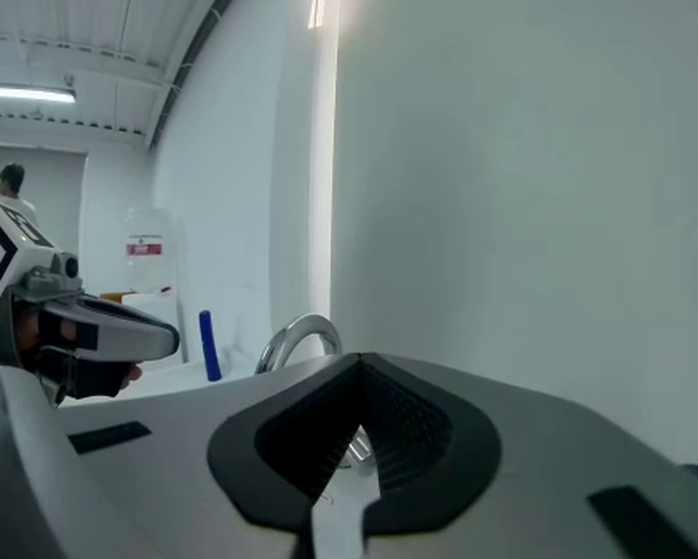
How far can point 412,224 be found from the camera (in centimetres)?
44.4

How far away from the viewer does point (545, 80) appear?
231mm

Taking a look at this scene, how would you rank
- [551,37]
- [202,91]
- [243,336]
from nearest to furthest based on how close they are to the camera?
[551,37] → [243,336] → [202,91]

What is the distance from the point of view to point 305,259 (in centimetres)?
57.6

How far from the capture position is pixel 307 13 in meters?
0.431

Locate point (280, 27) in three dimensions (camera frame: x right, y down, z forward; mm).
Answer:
(-218, -692, 446)

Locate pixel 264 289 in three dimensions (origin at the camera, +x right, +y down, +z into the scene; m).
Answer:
(-0.189, 0.026, 0.537)

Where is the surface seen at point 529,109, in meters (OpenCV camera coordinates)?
(0.294, -0.264, 0.264)

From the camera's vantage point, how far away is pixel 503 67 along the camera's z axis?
26.7cm

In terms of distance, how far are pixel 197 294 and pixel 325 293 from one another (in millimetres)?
650

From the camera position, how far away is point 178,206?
1.128 metres

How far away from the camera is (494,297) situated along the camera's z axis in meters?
0.364

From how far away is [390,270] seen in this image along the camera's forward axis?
493 mm

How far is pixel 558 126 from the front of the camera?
0.797ft

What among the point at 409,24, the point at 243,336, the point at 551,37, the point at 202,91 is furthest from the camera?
the point at 202,91

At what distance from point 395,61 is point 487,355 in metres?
0.645

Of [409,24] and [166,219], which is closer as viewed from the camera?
[409,24]

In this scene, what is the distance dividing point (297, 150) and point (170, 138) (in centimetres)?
182.0

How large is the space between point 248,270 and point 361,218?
30.7 centimetres

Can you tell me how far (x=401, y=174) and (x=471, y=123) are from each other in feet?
0.551

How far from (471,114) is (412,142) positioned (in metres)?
0.128

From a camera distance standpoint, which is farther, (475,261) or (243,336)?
(243,336)
